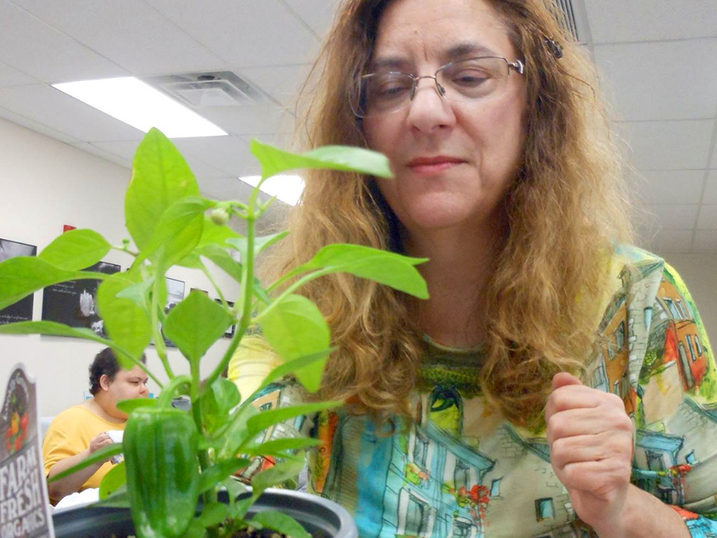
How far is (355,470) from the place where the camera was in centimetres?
81

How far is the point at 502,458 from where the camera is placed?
79 centimetres

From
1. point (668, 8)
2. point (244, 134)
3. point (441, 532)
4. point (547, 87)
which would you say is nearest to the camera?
point (441, 532)

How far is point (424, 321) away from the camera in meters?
0.89

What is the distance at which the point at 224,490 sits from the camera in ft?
1.29

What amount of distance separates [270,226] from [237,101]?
2.68 m

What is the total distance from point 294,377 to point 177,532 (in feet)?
1.56

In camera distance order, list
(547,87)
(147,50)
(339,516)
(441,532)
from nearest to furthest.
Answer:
1. (339,516)
2. (441,532)
3. (547,87)
4. (147,50)

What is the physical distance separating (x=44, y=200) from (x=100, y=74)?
1404 mm

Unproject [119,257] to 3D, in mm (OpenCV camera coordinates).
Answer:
(-1796, -89, 5176)

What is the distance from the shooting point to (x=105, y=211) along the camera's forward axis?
5.07 meters

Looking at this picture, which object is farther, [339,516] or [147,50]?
[147,50]

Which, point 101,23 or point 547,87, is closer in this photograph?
point 547,87

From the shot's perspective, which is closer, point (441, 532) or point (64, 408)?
point (441, 532)

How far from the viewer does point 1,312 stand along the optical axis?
12.4ft

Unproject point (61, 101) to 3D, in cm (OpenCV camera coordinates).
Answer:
(-165, -93, 383)

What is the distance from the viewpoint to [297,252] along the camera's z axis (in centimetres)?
87

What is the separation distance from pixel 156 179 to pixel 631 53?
3100 mm

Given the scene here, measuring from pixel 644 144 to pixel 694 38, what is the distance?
5.01 feet

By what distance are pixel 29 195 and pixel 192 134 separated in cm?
111

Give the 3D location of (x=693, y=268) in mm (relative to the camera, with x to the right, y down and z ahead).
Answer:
(3881, -4, 8067)

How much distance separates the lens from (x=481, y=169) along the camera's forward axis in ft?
2.53

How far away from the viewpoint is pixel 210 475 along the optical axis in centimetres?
33
